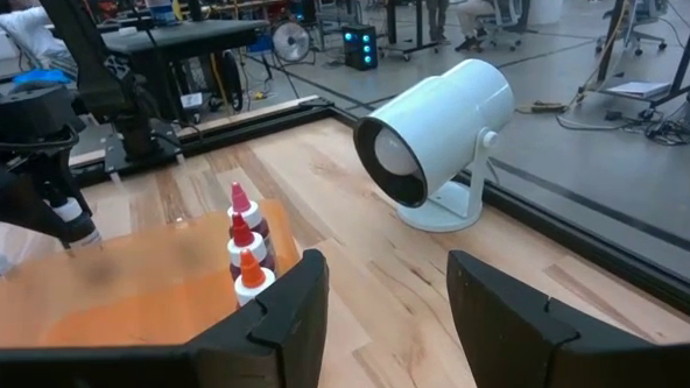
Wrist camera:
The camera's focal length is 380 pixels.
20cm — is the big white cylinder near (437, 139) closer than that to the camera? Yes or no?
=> no
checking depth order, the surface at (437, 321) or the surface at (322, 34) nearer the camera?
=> surface at (437, 321)
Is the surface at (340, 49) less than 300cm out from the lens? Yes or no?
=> no
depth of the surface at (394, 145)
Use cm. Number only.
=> 38.7
